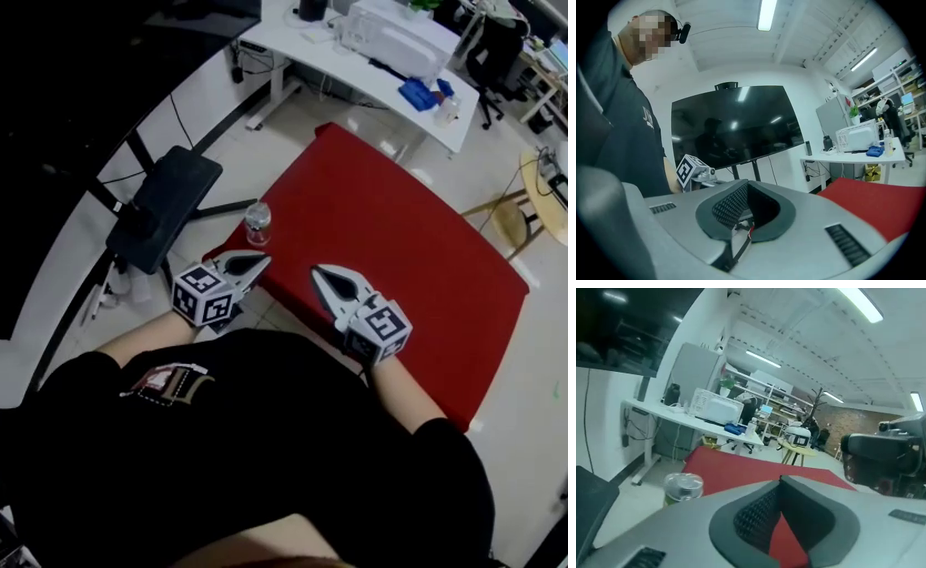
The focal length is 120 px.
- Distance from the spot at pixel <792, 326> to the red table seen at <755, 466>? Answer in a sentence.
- I'd say 2.80 metres.
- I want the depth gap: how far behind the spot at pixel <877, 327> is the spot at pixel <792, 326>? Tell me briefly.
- Around 1.13 metres, I think.
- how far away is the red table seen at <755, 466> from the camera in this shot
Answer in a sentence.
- It's roughly 0.71 metres from the lens.
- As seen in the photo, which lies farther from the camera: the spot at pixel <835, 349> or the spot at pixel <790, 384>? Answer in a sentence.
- I'd go with the spot at pixel <790, 384>.
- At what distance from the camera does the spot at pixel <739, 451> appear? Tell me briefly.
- Approximately 1.31 metres.
